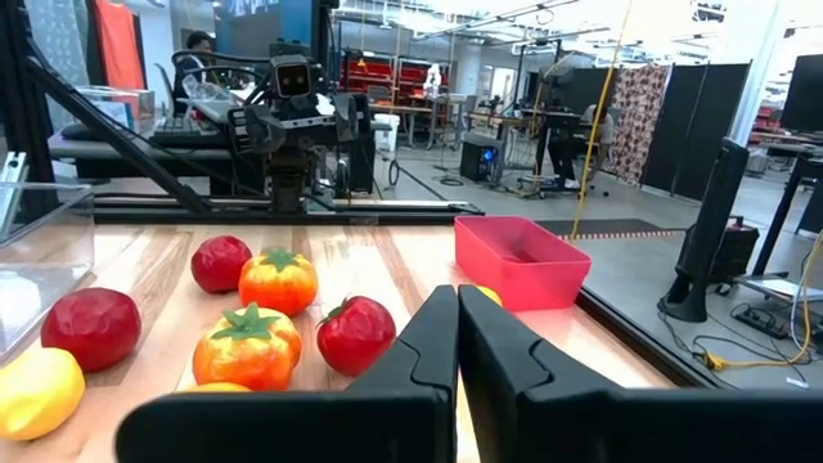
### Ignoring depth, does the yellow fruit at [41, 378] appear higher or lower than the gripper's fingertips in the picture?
lower

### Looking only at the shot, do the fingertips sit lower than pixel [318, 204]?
yes

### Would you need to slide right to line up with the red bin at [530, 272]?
yes

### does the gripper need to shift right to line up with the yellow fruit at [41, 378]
no

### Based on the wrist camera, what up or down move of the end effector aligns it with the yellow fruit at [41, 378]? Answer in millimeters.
131 mm down

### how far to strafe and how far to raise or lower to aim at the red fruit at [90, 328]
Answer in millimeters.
273 mm to the left, then 128 mm down

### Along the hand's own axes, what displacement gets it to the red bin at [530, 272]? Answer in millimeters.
120 mm to the right, then 154 mm down, then 351 mm forward

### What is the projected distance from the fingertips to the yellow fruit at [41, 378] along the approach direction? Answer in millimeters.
131 mm

